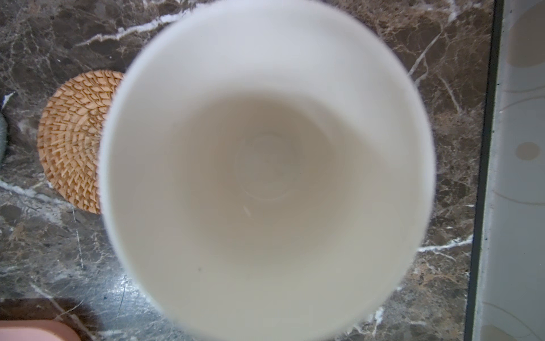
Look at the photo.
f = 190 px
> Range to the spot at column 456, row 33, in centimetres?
Roughly 16.8 centimetres.
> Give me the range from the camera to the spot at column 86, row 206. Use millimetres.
Approximately 154 millimetres.
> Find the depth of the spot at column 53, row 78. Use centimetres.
Roughly 15.0 centimetres.
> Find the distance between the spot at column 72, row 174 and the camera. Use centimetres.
15.2 centimetres, roughly.
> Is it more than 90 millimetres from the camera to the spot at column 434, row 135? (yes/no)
yes
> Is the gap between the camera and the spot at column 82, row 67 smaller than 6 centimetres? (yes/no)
no
